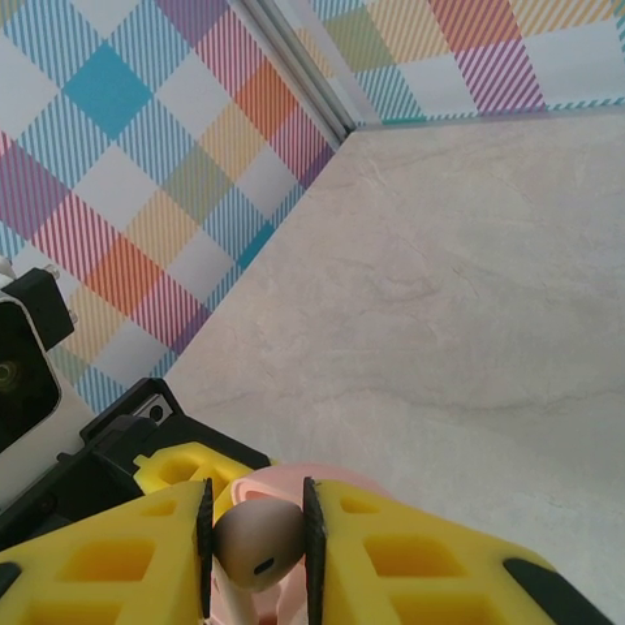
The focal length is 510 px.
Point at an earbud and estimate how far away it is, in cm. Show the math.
Position in the image: (261, 534)
Edge pixels: (259, 499), (259, 591)
Span in pixels = 591 - 499 = 92 px
Real span ≈ 1.6 cm
Depth = focal length * real span / span in pixels = 510 * 1.6 / 92 = 8.9 cm
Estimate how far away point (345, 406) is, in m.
0.500
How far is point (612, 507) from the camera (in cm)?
31.8
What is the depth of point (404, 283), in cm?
54.6
